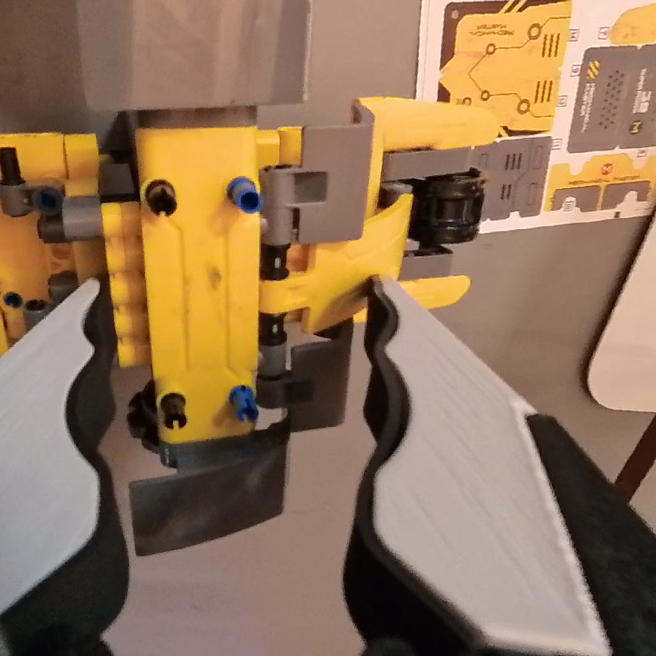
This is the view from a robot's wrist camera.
Work out how far the point at (441, 523) is from the camera's viewpoint.
approximately 7.6 cm
Length of the straight line joining the point at (375, 612) and the point at (493, 629)?
approximately 1.6 cm
So how far is the point at (135, 279) from the point at (194, 394)?
approximately 2.9 cm
Between the point at (493, 629) and the point at (135, 279), which is further from where the shot was taken?
the point at (135, 279)
Which of the two, the point at (194, 394) or the point at (375, 612), is further from the camera?
the point at (194, 394)
